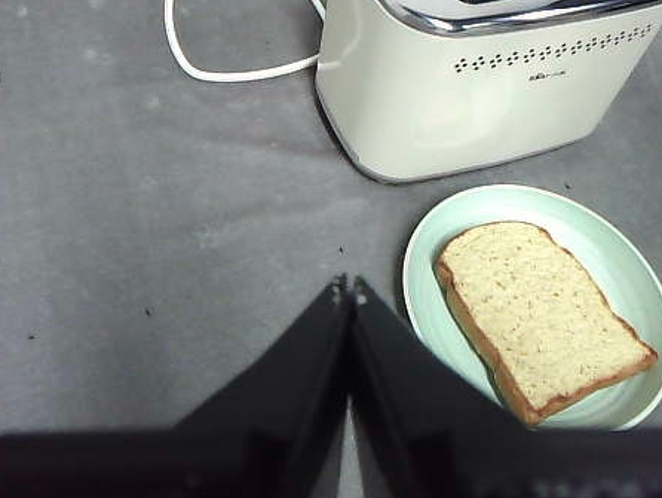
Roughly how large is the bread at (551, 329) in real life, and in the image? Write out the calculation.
Physical size ≈ 14.0 cm
Edges: (488, 224), (590, 393)
Size in pixels = √((590 − 488)² + (393 − 224)²) = 197 px
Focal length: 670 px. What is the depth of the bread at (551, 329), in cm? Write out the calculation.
Depth = focal length × physical size / size in pixels = 670 × 14.0 / 197 = 47.6 cm
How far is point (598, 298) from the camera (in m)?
0.480
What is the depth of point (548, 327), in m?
0.460
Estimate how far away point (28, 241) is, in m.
0.480
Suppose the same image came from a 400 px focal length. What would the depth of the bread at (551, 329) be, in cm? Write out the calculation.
Depth = focal length × physical size / size in pixels = 400 × 14.0 / 197 = 28.4 cm
